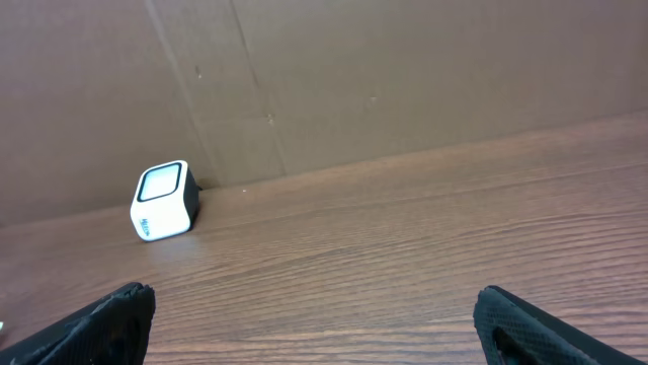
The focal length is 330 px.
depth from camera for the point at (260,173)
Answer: Approx. 0.667 metres.
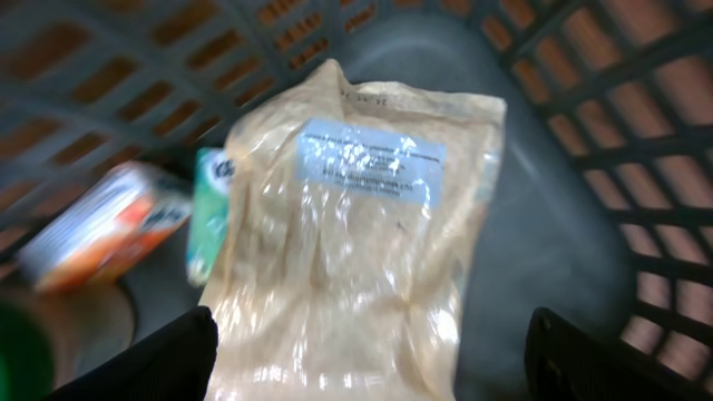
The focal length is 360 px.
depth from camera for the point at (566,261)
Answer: Approx. 0.212 metres.
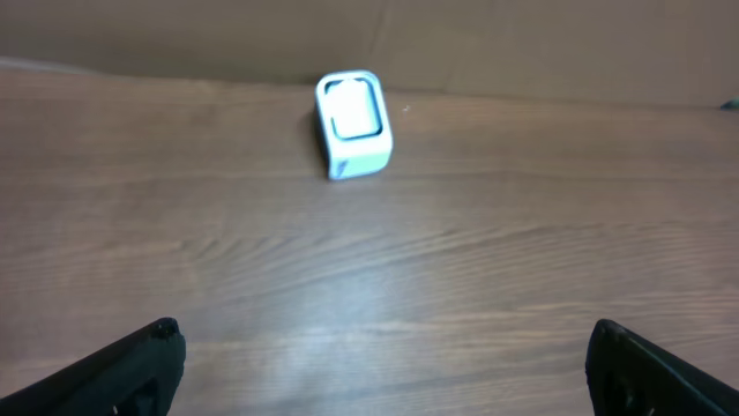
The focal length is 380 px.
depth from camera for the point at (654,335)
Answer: Approx. 0.557 metres.
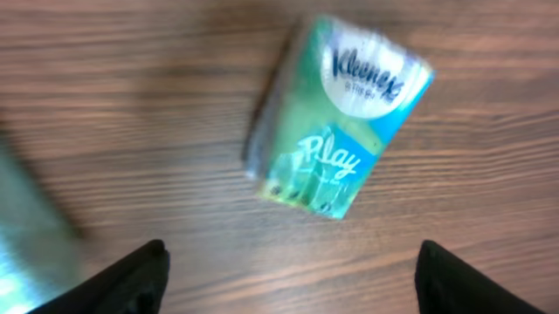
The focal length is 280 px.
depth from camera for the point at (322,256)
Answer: Approx. 0.181 metres.
